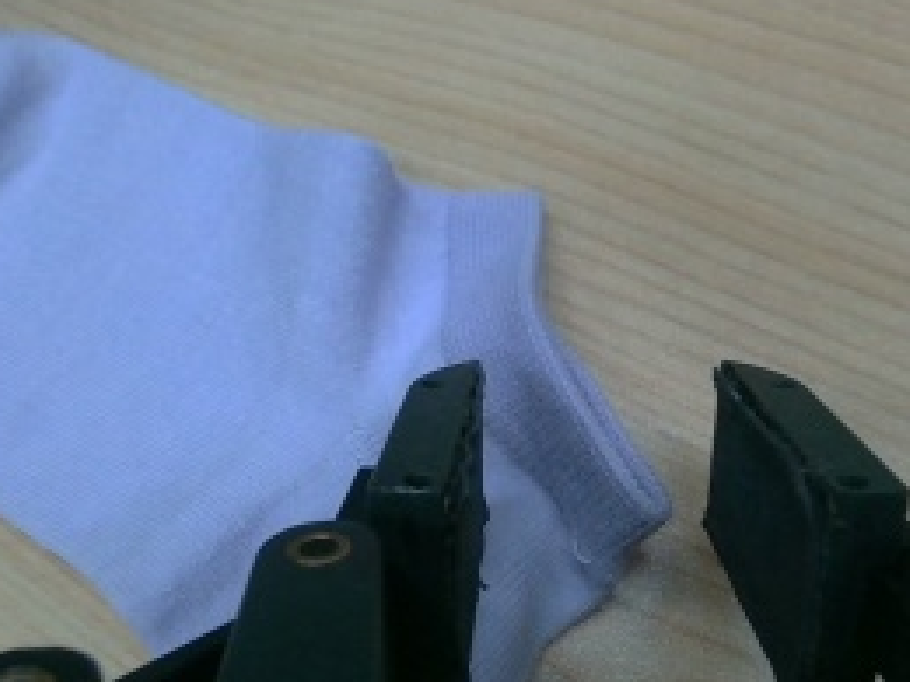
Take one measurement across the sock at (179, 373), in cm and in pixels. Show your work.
Physical size ≈ 8.3 cm
Endpoints: (78, 563), (309, 131)
Size in pixels = √((309 − 78)² + (563 − 131)²) = 490 px
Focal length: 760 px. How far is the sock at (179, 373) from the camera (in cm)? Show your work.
Depth = focal length × physical size ÷ size in pixels = 760 × 8.3 ÷ 490 = 12.9 cm
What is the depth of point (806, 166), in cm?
14.0
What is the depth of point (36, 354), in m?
0.127
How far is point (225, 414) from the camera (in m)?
0.121
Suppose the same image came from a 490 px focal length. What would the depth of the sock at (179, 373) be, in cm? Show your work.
Depth = focal length × physical size ÷ size in pixels = 490 × 8.3 ÷ 490 = 8.3 cm
